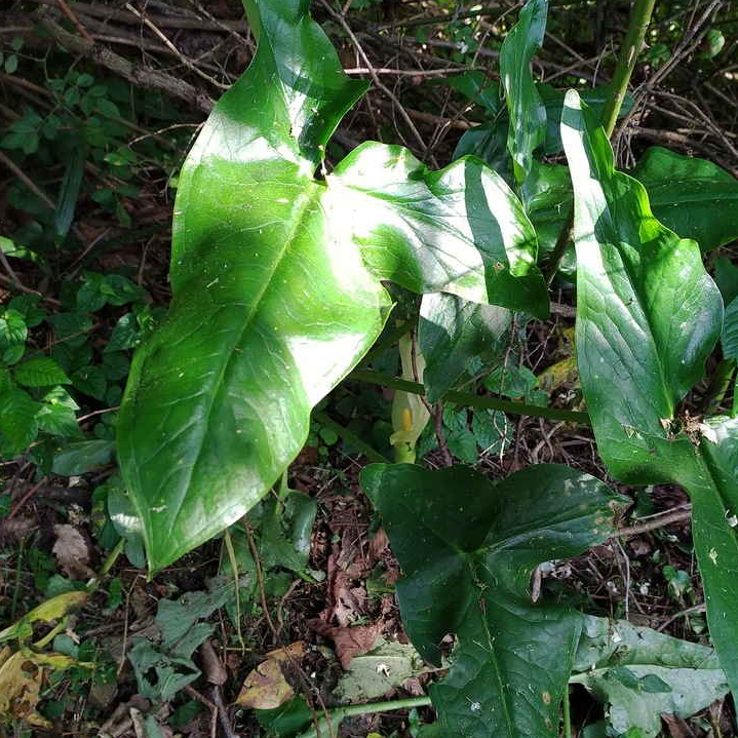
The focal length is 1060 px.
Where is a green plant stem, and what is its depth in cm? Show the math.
Location: (473, 399)
Edge pixels: (350, 375), (589, 422)
Apparent size = √((589 − 350)² + (422 − 375)²) = 244 px
Actual size ≈ 13.5 cm
Distance from the camera = focal length × actual size / apparent size = 1060 × 13.5 / 244 = 58.6 cm
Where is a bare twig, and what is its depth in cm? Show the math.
Location: (126, 66)
Edge pixels: (36, 16), (210, 108)
Apparent size = √((210 − 36)² + (108 − 16)²) = 197 px
Actual size ≈ 13.3 cm
Distance from the camera = focal length × actual size / apparent size = 1060 × 13.3 / 197 = 71.6 cm
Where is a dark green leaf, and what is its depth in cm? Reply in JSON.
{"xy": [497, 624], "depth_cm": 55.1}
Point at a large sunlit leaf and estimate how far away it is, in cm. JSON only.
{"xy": [289, 265], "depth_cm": 46.1}
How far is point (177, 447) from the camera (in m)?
0.381
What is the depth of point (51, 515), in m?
0.737
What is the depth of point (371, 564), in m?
0.743
